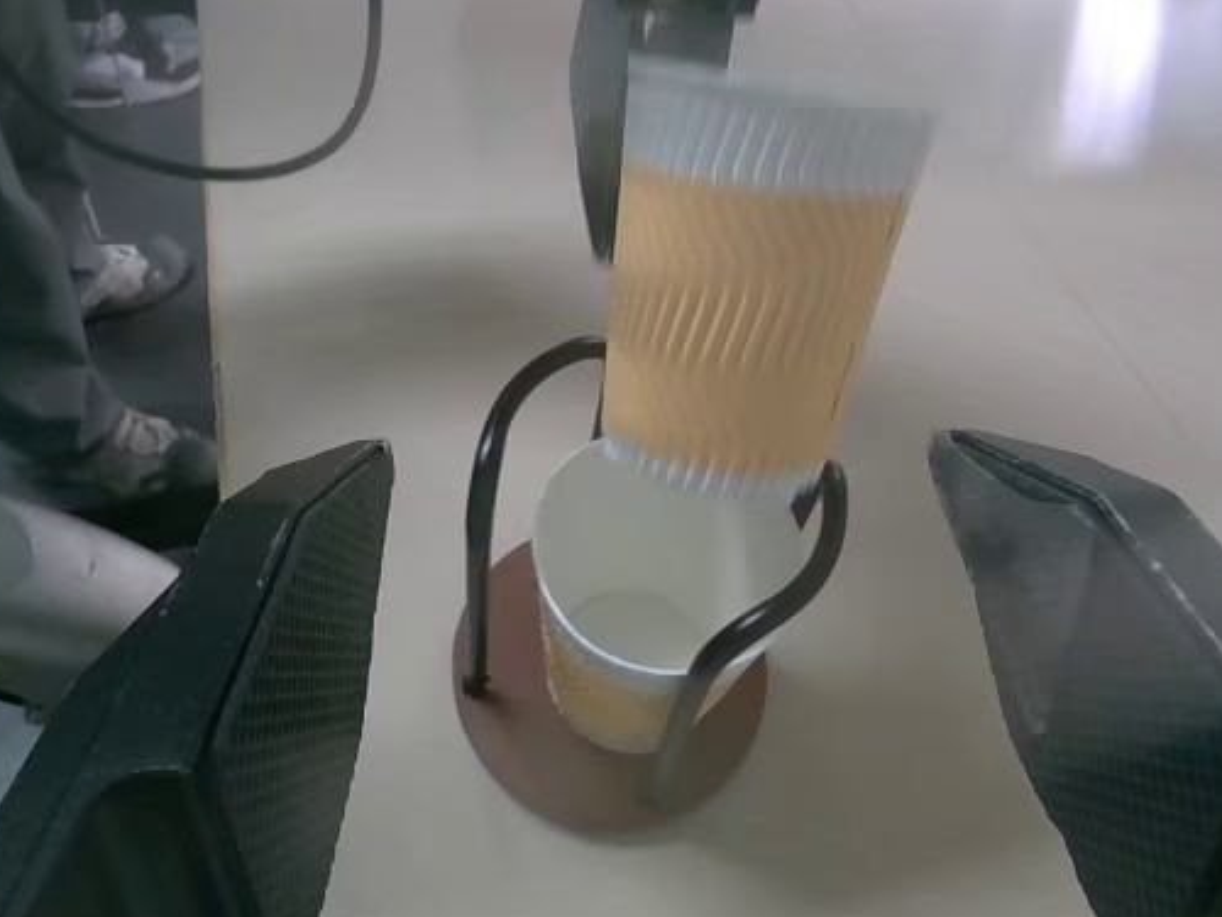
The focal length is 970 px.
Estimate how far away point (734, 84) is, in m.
0.16
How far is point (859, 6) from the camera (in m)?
0.58
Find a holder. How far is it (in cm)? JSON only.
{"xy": [575, 783], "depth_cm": 29.8}
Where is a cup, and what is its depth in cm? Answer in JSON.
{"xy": [766, 196], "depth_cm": 16.8}
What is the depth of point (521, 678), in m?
0.31
